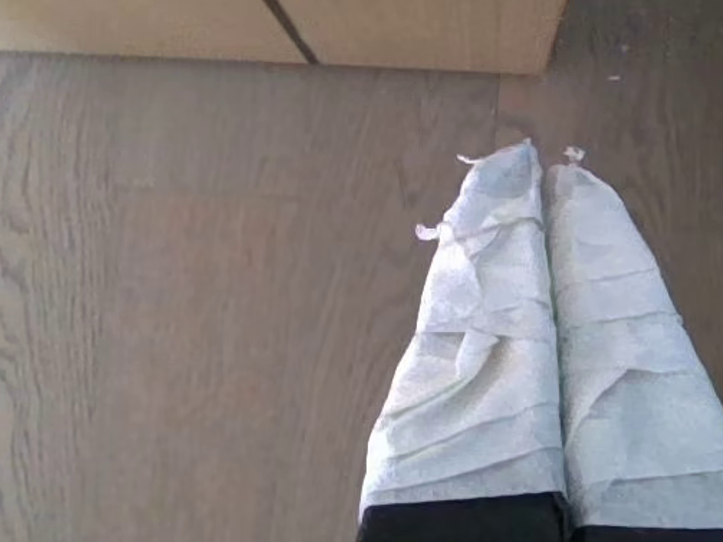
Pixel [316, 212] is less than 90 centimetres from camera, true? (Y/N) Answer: Y
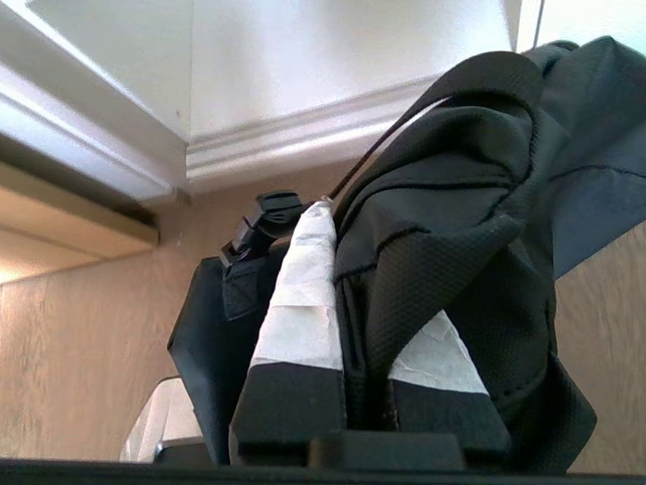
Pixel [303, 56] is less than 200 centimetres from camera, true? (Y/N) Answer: Y
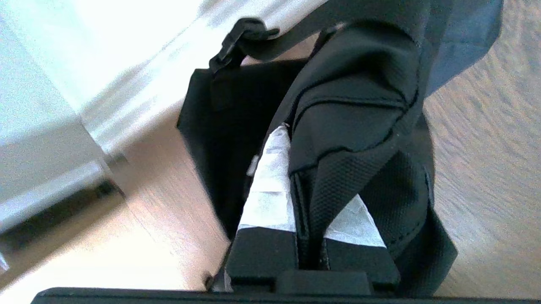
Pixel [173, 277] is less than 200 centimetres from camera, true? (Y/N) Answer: Y
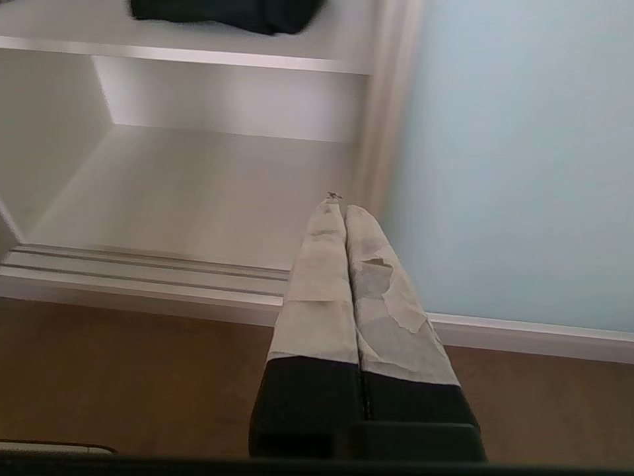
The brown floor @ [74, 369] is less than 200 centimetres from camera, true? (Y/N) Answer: Y
